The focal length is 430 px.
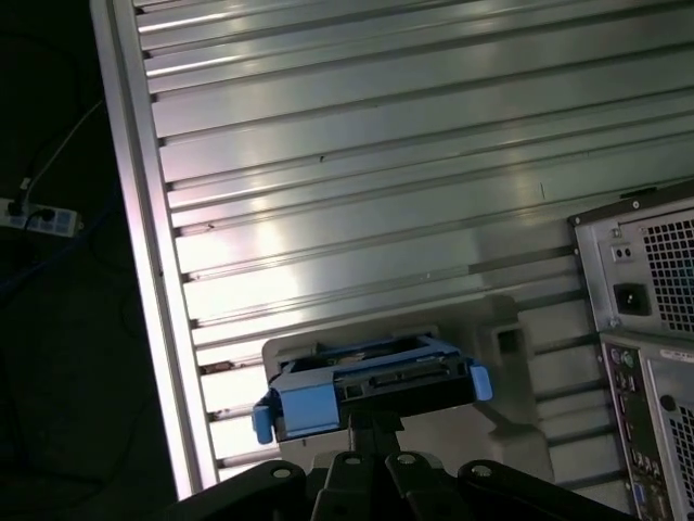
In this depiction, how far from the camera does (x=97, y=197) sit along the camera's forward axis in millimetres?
1191

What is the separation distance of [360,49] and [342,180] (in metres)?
0.119

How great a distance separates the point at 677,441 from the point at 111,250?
1.259 meters

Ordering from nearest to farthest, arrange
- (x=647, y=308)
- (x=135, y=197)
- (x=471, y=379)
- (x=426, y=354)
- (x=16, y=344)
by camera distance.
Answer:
(x=471, y=379), (x=426, y=354), (x=647, y=308), (x=135, y=197), (x=16, y=344)

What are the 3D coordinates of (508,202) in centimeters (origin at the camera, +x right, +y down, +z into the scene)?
(14.2, -5.6, 37.4)

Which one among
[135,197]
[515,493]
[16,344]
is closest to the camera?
[515,493]

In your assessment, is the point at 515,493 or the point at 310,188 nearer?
the point at 515,493

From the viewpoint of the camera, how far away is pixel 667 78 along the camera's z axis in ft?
1.252

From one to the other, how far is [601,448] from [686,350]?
14.3 cm

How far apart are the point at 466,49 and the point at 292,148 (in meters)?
0.179

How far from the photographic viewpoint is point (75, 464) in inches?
45.34

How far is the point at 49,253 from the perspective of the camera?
117.5cm

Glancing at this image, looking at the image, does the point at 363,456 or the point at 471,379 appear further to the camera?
the point at 471,379

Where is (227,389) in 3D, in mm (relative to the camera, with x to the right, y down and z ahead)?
(-100, 104, 363)

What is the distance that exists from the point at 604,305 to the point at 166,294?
37.2cm

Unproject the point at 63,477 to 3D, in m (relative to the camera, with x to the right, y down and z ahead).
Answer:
(-0.763, 0.569, 1.150)

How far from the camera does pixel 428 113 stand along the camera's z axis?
37.7 centimetres

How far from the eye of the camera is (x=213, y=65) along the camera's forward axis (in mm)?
375

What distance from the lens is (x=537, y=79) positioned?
379 millimetres

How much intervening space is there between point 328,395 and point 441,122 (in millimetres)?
270

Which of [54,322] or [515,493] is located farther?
[54,322]

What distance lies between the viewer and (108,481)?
1.155 meters

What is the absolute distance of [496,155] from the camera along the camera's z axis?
0.376 metres
